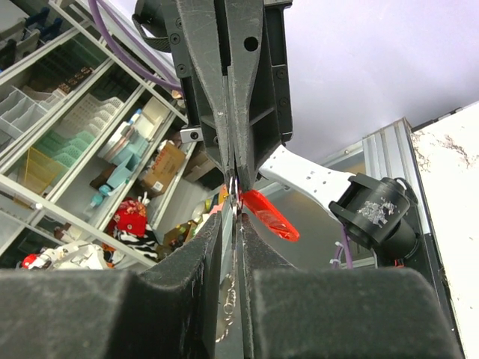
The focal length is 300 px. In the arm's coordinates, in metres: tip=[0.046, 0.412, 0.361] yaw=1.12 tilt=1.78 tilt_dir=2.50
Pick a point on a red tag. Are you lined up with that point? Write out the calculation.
Red tag: pixel (255, 201)
Spot straight below the gripper: below the image
Offset right in the image ≈ 0.021 m
Offset up in the image ≈ -0.007 m, ignoring height (the point only appears above the landing spot because of the viewpoint)
Image right, in the arm's axes = (cos(yaw), sin(yaw)) = (cos(1.12), sin(1.12)) = (0.436, 0.900)
Image up, in the arm's axes = (-sin(yaw), cos(yaw)) = (-0.900, 0.436)
Move = offset right × image right + offset up × image up = 0.021 × (0.436, 0.900) + (-0.007) × (-0.900, 0.436) = (0.015, 0.016) m
New position = tip + move = (0.046, 0.412) + (0.015, 0.016) = (0.061, 0.428) m
Distance to move = √(0.015² + 0.016²) = 0.022 m
Lined up (within 0.02 m)? 0.022 ≥ 0.02, so no
